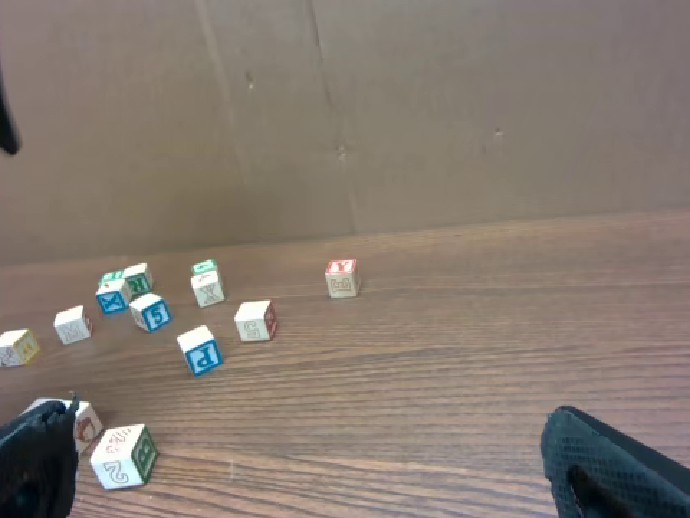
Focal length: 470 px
Question: Which one is farther, camera-wise: point (486, 287) or point (394, 123)?
Answer: Point (394, 123).

Question: which is deeper point (449, 452) or point (17, 200)
Answer: Point (17, 200).

Question: Which is closest to the camera between point (380, 210) and point (199, 314)?
Answer: Point (199, 314).

Question: How far does point (226, 158) lie from the point of view of this shot?
Answer: 0.648 m.

